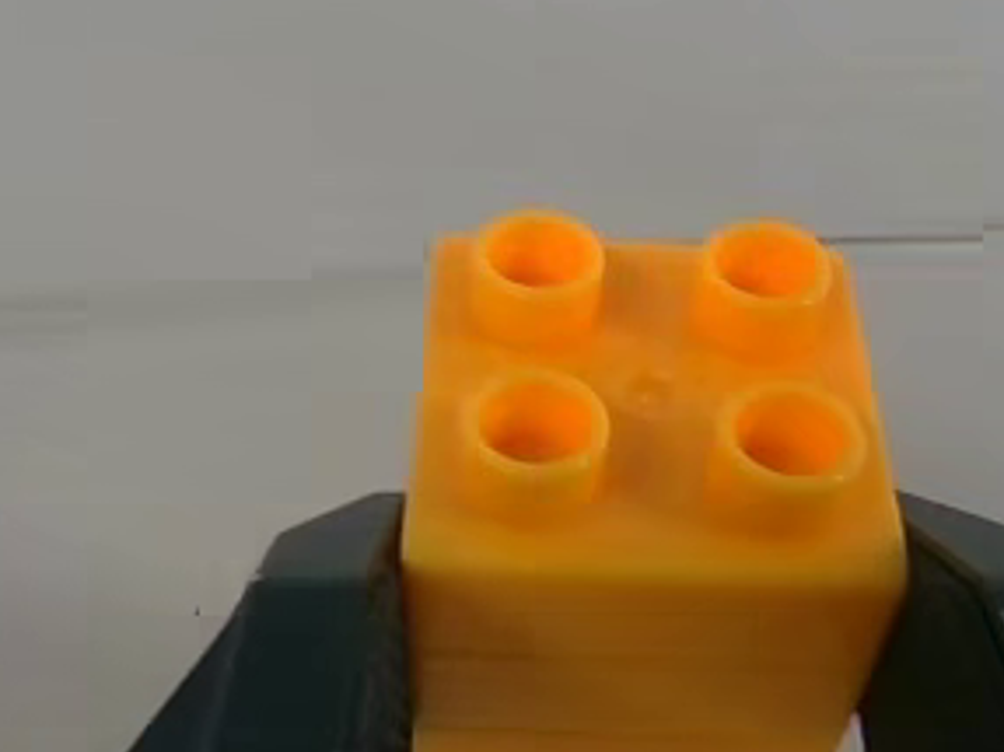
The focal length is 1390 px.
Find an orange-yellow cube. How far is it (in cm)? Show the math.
Location: (652, 526)
Edges: (407, 527), (904, 543)
Apparent span = √((904 - 407)² + (543 - 527)²) = 497 px
Real span ≈ 3.1 cm
Depth = focal length × real span / apparent span = 1390 × 3.1 / 497 = 8.7 cm
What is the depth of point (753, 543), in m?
0.09
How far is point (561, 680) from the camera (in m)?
0.09
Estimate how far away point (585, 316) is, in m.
0.10
